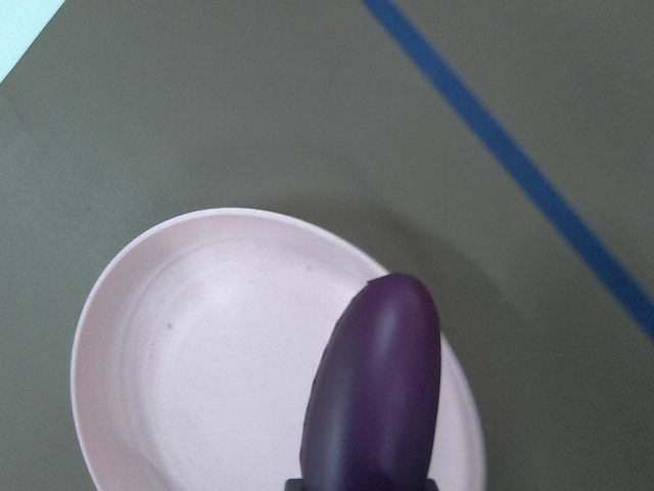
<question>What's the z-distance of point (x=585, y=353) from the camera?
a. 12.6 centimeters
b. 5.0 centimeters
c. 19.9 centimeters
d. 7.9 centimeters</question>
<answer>c</answer>
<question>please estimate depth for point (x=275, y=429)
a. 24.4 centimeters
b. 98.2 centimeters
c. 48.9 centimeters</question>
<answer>a</answer>
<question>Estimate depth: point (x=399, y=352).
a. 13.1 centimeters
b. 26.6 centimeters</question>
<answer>a</answer>
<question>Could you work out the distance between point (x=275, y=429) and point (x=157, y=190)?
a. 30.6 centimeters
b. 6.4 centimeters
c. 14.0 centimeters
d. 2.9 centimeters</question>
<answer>c</answer>
